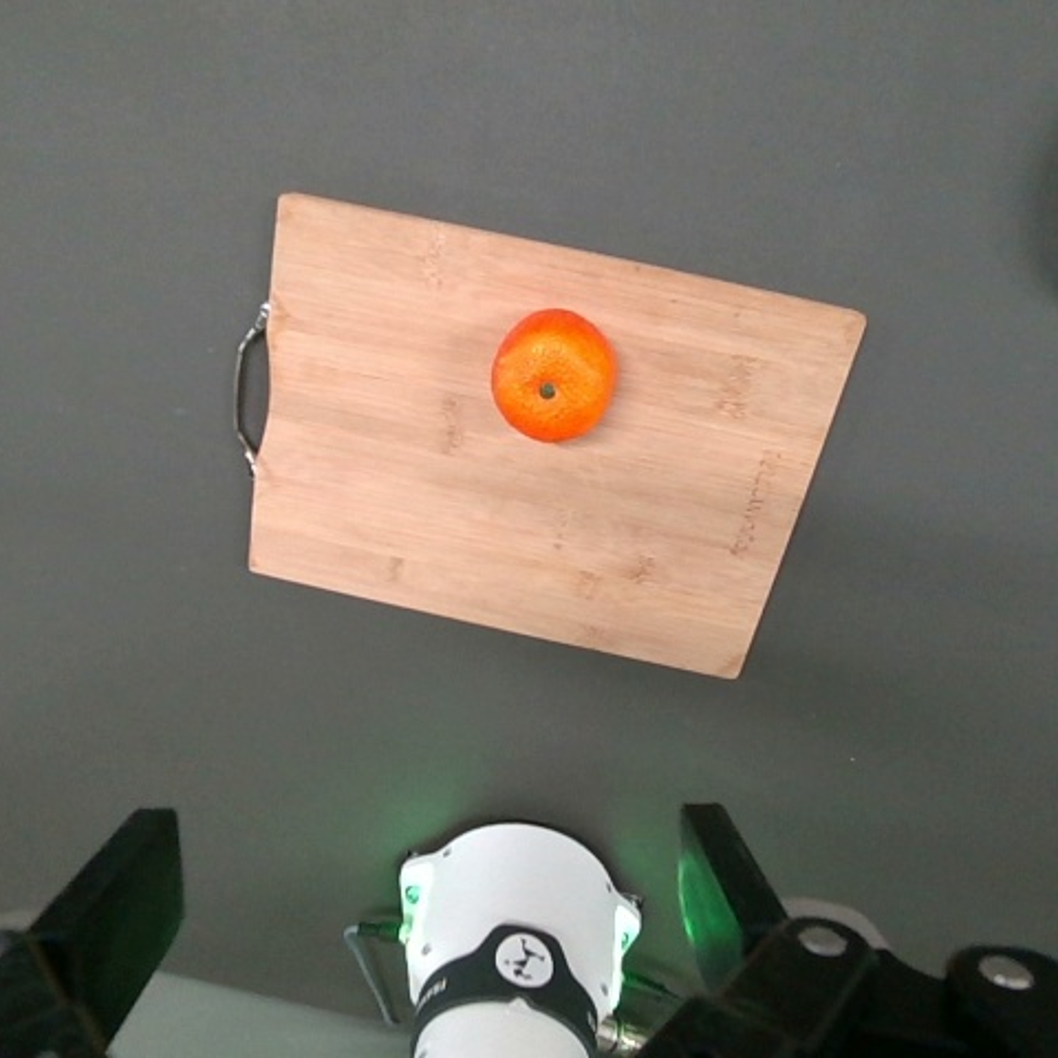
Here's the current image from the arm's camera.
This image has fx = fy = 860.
Q: How far from the camera would you say the pale rectangular bamboo cutting board at (635, 538) is?
[A] 32 cm
[B] 53 cm
A: B
Q: Verify: width of the pale rectangular bamboo cutting board at (635, 538) > 78 cm?
[A] No
[B] Yes
A: A
Q: gripper aperture needed for the orange at (556, 364)?
[A] 12 cm
[B] 6 cm
A: B
